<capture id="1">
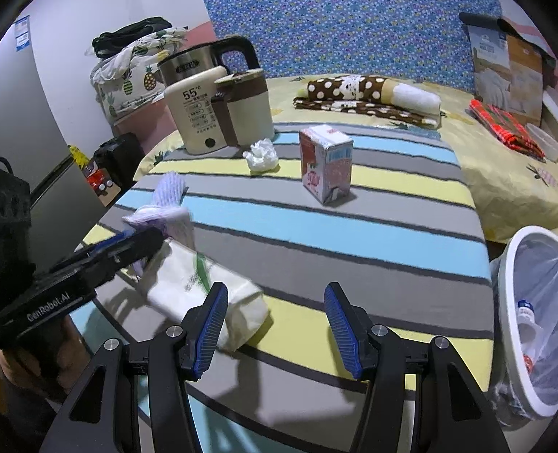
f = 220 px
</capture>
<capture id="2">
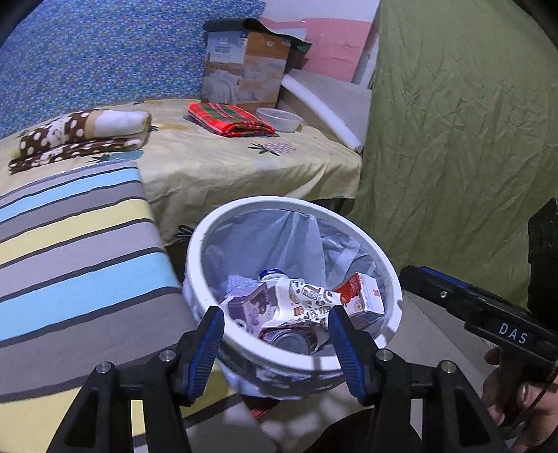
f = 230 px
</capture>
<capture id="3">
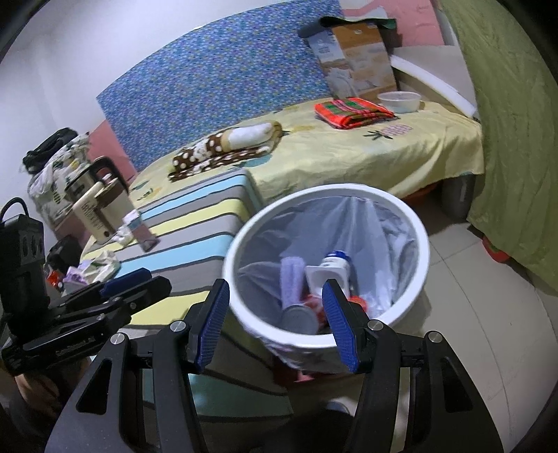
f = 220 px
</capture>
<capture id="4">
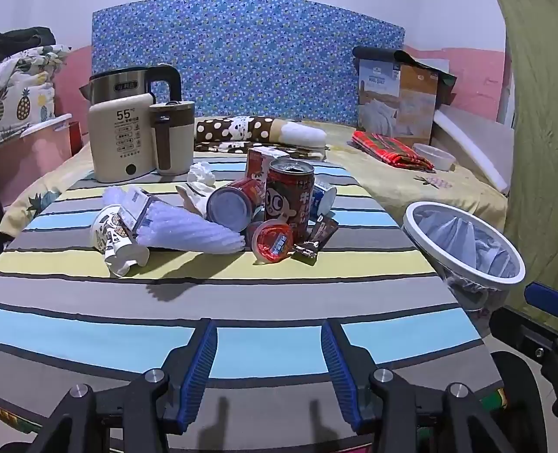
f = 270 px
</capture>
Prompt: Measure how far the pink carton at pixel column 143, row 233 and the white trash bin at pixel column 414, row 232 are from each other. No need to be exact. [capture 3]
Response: The segment joining the pink carton at pixel column 143, row 233 and the white trash bin at pixel column 414, row 232 has a length of 43 centimeters.

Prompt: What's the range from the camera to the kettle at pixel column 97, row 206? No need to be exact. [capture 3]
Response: The z-distance from the camera to the kettle at pixel column 97, row 206 is 41 centimeters.

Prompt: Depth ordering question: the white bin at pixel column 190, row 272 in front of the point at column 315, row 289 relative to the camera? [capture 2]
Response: Yes

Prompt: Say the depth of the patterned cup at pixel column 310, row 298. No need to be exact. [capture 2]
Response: Along the camera's viewing axis, the patterned cup at pixel column 310, row 298 is 25 centimeters out.

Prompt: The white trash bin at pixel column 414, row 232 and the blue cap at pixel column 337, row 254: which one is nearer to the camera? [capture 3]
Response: Between the white trash bin at pixel column 414, row 232 and the blue cap at pixel column 337, row 254, the one that comes first in depth is the white trash bin.

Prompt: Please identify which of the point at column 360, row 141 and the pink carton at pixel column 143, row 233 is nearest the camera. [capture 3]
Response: In the comparison between the point at column 360, row 141 and the pink carton at pixel column 143, row 233, the closer to the camera is the pink carton at pixel column 143, row 233.

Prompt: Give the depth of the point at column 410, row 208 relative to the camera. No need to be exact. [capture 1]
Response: The z-distance from the camera to the point at column 410, row 208 is 21 centimeters.

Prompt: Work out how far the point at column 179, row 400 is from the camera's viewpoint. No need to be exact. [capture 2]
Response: Seen from the camera, the point at column 179, row 400 lies at a depth of 6 centimeters.

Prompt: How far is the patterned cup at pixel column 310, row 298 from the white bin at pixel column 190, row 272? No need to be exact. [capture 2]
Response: The estimated distance from the white bin at pixel column 190, row 272 to the patterned cup at pixel column 310, row 298 is 14 centimeters.

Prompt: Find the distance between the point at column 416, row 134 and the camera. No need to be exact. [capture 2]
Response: The point at column 416, row 134 sits 76 centimeters from the camera.

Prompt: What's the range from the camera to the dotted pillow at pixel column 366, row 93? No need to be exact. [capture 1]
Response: Measured from the camera, the dotted pillow at pixel column 366, row 93 is 58 centimeters away.

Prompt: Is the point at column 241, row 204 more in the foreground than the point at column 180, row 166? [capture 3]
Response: Yes

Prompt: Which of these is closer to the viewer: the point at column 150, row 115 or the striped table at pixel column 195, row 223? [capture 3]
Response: For the point at column 150, row 115 versus the striped table at pixel column 195, row 223, closer to the camera is the striped table at pixel column 195, row 223.

